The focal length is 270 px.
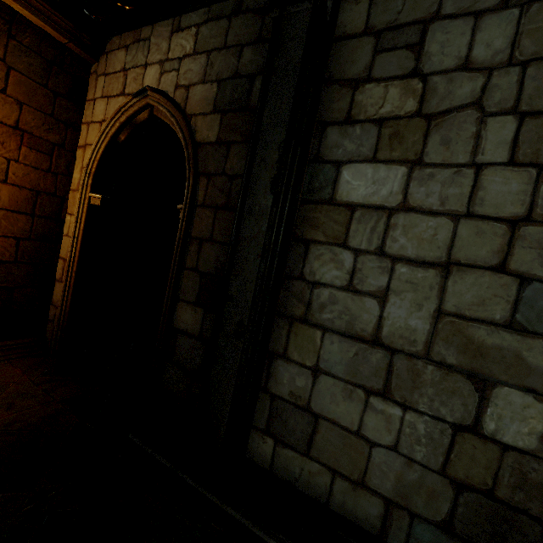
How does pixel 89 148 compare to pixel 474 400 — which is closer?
pixel 474 400

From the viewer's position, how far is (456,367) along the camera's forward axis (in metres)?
1.93

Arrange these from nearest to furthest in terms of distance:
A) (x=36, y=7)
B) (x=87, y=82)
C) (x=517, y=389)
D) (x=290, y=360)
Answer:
(x=517, y=389) < (x=290, y=360) < (x=36, y=7) < (x=87, y=82)

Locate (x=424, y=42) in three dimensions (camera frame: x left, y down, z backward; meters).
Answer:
(-1.20, -1.79, -2.13)

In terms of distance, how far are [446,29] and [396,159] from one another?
1010 mm

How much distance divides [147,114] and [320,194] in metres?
2.86

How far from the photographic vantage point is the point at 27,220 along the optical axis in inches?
153

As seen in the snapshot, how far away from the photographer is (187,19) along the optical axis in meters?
3.29

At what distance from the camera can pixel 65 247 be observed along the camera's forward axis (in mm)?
4254

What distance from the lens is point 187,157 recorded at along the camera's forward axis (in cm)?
316

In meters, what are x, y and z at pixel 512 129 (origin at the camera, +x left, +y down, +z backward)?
(-1.65, -0.98, -1.87)

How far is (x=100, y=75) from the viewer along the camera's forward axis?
4.07 metres

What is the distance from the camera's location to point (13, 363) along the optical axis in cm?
378

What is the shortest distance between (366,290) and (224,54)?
2.97 meters

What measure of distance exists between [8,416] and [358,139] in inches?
173

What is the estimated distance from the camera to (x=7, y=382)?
3.36 meters

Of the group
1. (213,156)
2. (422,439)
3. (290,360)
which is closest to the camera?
(422,439)

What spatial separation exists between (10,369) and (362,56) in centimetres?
548

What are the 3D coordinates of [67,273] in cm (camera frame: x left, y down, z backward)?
(309, 3, -412)

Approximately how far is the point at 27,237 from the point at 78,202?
2.78 ft

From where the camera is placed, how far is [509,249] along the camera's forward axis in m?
1.82

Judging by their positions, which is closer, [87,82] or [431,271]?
[431,271]

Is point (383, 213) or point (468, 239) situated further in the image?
point (383, 213)
